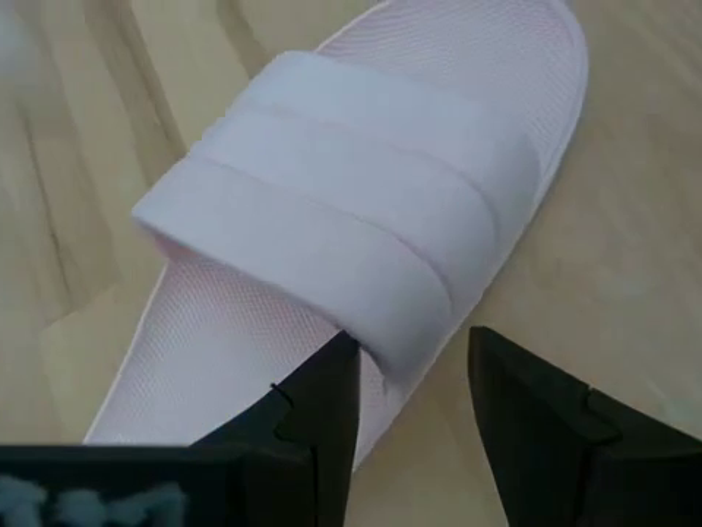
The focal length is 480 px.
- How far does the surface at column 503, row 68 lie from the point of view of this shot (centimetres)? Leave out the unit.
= 15.7
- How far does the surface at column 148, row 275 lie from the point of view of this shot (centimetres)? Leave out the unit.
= 19.2
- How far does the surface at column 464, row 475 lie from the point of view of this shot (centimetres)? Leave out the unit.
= 14.4
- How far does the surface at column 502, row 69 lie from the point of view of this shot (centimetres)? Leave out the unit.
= 15.7
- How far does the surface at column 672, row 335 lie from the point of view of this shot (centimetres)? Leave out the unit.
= 13.4
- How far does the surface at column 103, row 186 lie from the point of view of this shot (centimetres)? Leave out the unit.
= 20.9
